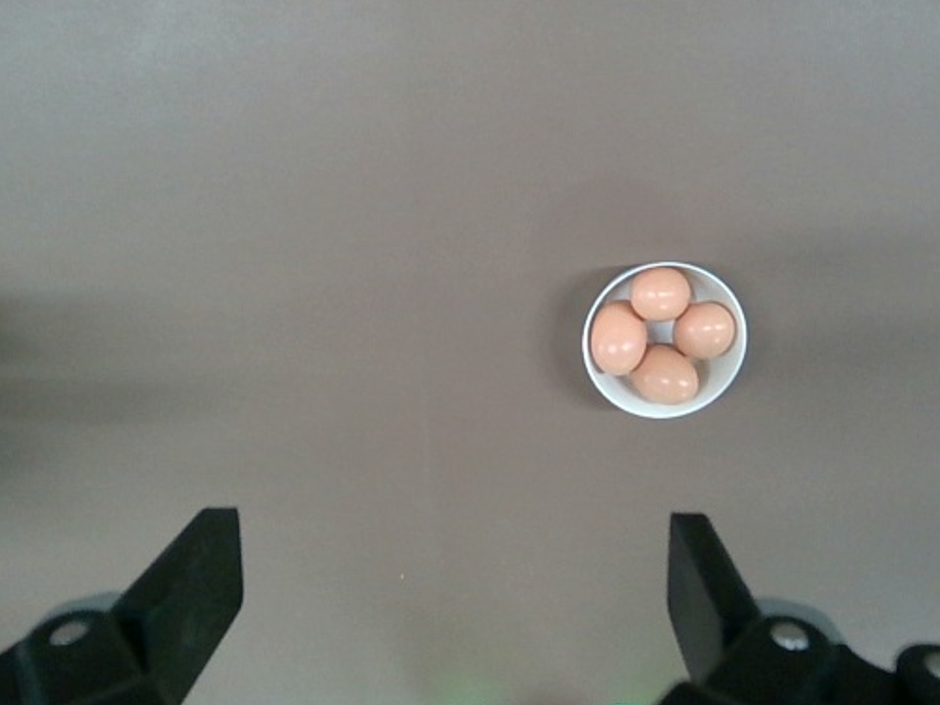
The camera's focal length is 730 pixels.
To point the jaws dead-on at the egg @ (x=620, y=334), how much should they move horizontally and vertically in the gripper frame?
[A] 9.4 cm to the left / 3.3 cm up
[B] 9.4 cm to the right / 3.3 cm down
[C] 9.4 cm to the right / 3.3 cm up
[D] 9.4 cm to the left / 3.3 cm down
B
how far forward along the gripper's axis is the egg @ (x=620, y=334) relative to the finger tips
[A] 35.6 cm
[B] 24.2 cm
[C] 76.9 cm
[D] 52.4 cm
A
